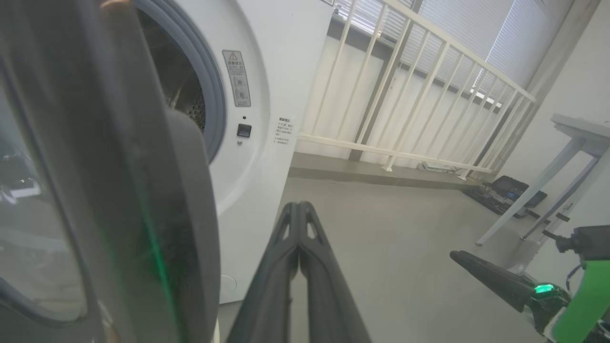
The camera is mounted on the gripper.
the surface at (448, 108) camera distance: 161.9 cm
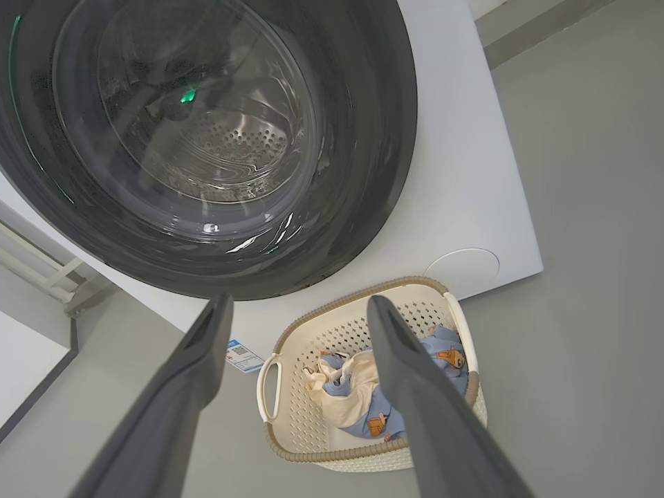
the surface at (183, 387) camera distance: 7.0 cm
